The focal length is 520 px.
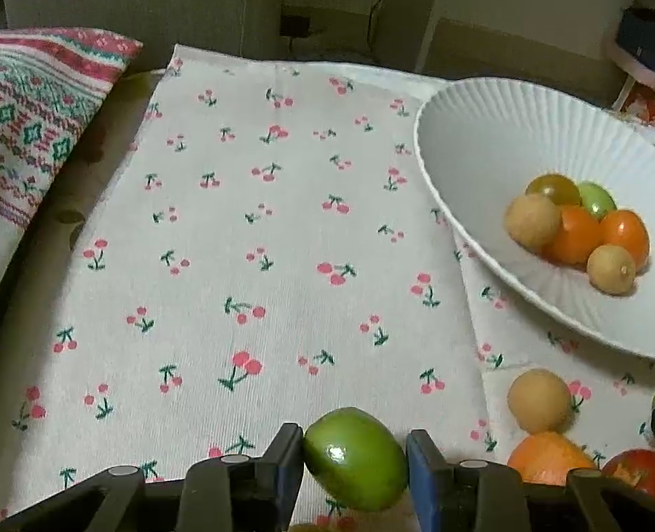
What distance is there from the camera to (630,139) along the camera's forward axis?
30.7cm

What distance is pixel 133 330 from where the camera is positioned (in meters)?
0.202

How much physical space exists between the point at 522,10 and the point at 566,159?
107.9 cm

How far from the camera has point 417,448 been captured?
0.410ft

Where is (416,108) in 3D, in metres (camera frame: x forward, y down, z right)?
(0.341, -0.110, 0.060)

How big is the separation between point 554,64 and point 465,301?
128.9cm

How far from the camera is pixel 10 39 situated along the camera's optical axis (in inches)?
9.71

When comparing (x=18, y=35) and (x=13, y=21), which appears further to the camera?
(x=13, y=21)

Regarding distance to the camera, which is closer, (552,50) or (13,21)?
(13,21)

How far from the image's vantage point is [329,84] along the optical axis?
331mm

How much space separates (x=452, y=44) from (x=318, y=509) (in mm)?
1269

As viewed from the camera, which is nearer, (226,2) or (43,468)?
(43,468)

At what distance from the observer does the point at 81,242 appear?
0.742 feet

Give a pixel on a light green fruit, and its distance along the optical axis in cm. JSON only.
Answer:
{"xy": [357, 460], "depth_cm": 13.5}

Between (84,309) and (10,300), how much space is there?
0.039 metres

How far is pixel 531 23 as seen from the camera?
1.167 meters

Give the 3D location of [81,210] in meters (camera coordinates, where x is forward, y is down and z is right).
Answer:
(0.239, -0.030, -0.124)

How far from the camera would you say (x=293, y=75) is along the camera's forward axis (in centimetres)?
32.5
